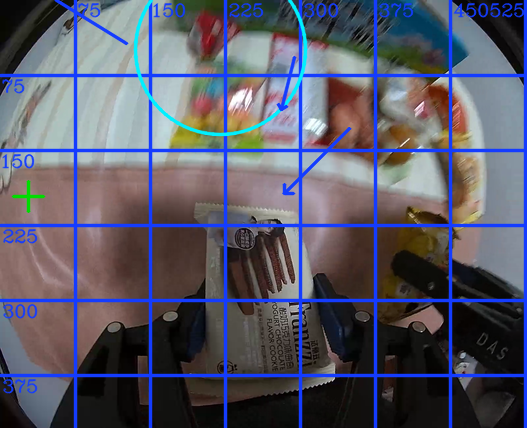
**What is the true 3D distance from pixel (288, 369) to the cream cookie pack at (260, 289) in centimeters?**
about 4.4cm

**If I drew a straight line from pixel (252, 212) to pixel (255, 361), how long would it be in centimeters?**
about 8.2cm

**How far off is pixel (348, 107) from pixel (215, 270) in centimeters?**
about 31.4cm

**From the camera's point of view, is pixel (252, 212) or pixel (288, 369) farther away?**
pixel (252, 212)

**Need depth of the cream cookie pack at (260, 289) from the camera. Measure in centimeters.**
about 9.8cm

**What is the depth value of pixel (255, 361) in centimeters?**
about 7.9cm

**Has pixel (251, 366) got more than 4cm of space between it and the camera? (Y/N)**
Y

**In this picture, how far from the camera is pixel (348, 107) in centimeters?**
about 26.7cm

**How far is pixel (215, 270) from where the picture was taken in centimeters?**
about 9.8cm

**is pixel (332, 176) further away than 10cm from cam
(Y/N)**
Y

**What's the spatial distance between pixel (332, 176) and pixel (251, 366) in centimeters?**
about 26.6cm

